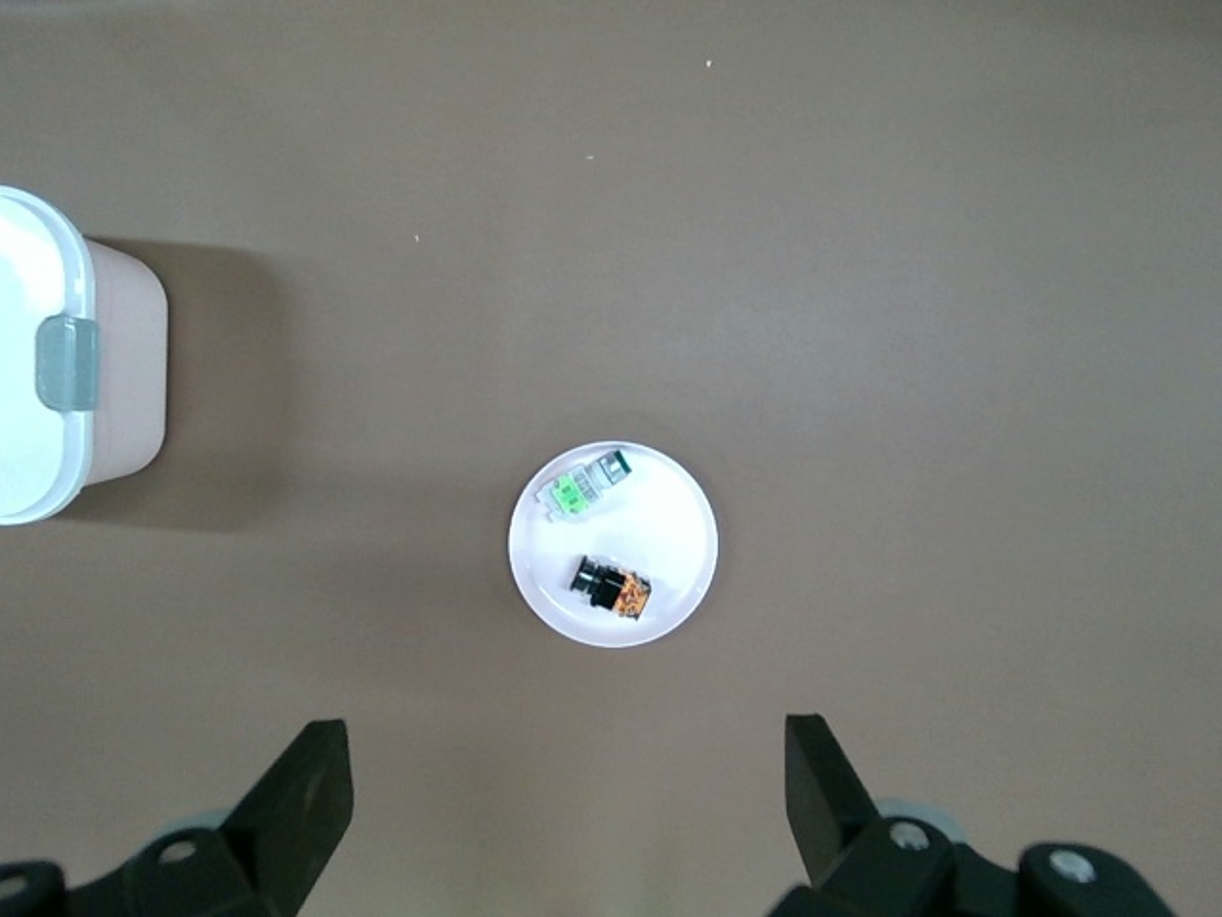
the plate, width That'd be about 0.185 meters.
